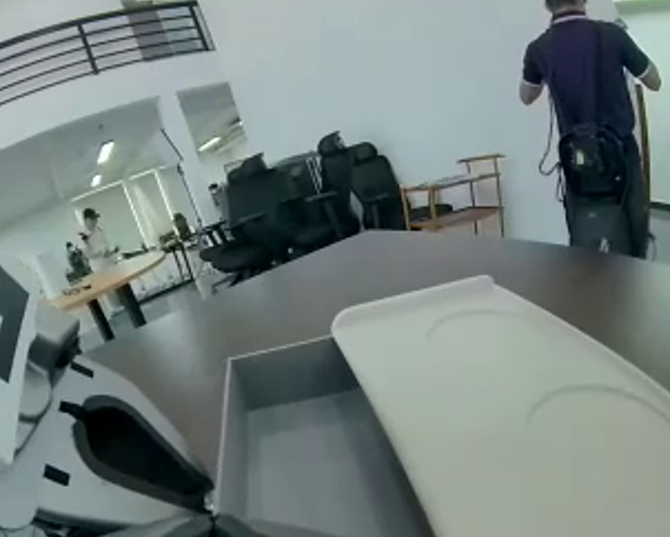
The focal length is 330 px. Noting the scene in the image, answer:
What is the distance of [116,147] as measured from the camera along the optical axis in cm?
381.9

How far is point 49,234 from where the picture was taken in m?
3.536

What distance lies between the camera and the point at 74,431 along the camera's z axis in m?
0.099

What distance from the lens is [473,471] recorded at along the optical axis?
12.8 cm

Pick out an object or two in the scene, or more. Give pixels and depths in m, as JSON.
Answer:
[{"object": "drawer", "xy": [313, 451], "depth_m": 0.219}]

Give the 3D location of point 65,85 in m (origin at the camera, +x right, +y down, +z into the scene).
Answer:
(-2.834, -2.376, 3.012)

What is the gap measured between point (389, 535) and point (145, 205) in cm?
494.8

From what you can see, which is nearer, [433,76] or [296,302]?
[296,302]

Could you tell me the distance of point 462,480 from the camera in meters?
0.124

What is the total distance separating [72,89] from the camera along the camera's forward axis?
3.059 metres

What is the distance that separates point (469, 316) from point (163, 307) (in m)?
3.643

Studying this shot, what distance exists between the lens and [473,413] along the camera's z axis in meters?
0.160

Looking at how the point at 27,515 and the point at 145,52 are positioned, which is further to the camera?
the point at 145,52

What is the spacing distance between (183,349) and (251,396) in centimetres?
24.9

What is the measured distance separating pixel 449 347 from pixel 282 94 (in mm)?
3912

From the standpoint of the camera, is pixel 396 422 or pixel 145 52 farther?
pixel 145 52

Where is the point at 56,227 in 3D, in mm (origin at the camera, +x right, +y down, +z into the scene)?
(-3653, -791, 3611)

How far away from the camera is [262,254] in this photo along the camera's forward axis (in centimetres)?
287.2
